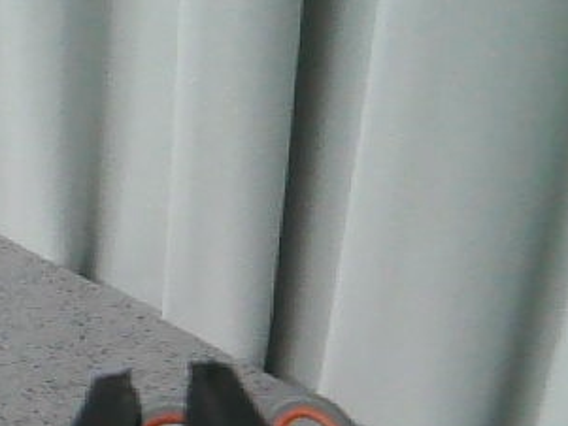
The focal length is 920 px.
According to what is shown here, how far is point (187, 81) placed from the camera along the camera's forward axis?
0.51 meters

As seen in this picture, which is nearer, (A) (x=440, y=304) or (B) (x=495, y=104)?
(B) (x=495, y=104)

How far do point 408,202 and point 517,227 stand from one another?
0.05 metres

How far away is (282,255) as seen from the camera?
1.811ft

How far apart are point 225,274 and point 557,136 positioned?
0.661ft

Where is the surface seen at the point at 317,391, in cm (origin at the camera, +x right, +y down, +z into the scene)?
(1.9, 10.3, 54.6)

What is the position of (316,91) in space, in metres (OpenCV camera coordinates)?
(0.017, -0.066, 0.508)

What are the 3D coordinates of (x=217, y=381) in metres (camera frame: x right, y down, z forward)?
(-0.008, 0.019, 0.106)

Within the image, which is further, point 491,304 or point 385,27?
point 491,304

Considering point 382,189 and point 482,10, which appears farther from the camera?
point 382,189

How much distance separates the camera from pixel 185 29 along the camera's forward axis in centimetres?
49.3

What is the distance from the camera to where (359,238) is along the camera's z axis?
0.49 metres

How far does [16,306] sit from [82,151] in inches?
4.31

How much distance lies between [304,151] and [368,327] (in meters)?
0.10

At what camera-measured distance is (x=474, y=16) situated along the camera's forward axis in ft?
1.40

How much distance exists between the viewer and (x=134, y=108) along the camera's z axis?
572 millimetres

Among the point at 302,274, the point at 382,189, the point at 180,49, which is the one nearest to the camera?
the point at 382,189

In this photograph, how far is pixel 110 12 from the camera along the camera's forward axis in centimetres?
56.2

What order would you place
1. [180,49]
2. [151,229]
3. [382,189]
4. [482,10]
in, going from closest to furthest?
[482,10] → [382,189] → [180,49] → [151,229]

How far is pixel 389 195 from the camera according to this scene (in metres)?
0.47

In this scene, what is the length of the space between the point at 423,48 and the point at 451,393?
184 mm

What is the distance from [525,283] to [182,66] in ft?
0.69

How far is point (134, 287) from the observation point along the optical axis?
0.61m
